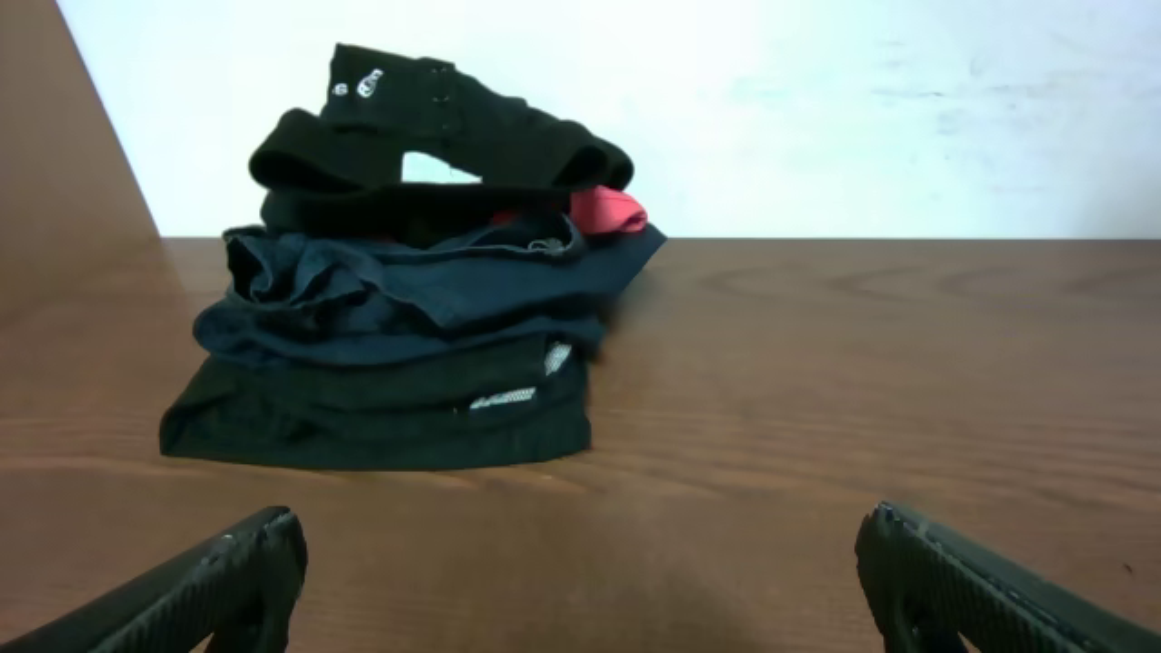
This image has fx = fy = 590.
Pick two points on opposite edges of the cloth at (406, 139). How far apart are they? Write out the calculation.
Actual span ≈ 18.9 cm
Opposite edges: (267, 139), (599, 139)
Apparent span = 599 - 267 = 332 px
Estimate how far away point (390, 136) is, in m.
0.37
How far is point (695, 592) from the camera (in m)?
0.27
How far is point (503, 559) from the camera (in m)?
0.29
